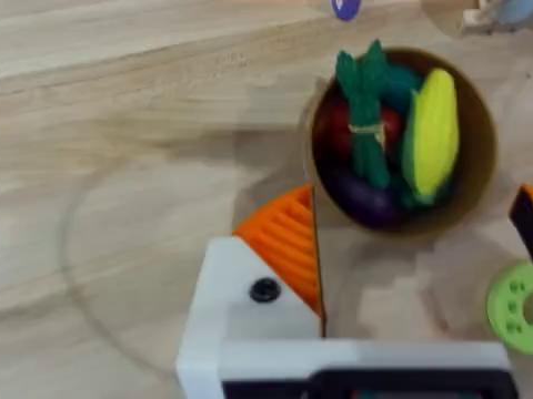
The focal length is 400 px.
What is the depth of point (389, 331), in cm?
37.3
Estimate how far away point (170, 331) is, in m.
0.34
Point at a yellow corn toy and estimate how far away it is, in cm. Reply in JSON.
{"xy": [432, 133], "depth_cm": 27.8}
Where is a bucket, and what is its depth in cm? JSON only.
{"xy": [471, 188], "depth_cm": 31.4}
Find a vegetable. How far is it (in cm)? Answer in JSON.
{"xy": [365, 115], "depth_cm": 30.6}
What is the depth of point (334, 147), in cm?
33.0
